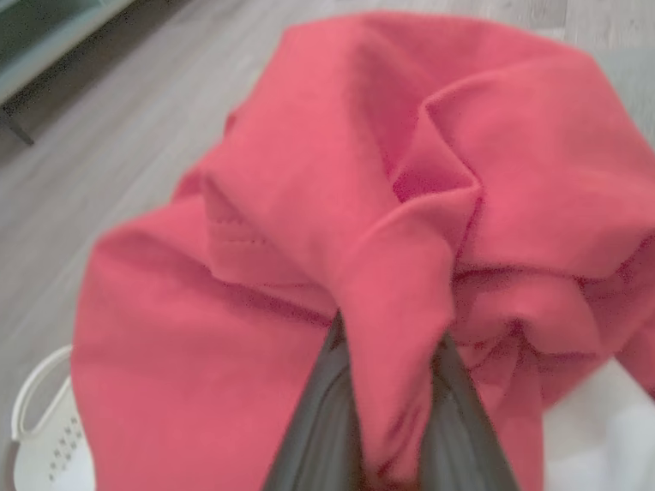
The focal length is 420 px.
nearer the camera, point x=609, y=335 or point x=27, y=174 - point x=609, y=335
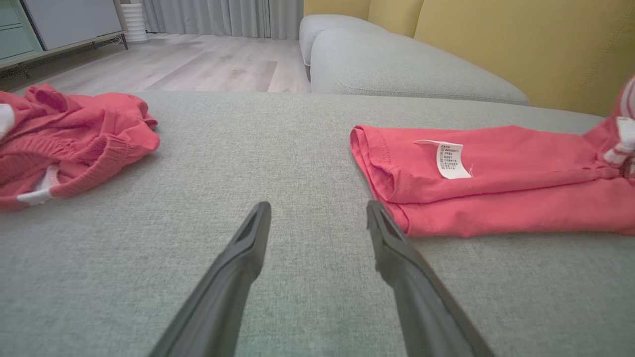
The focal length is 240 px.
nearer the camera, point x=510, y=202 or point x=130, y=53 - point x=510, y=202
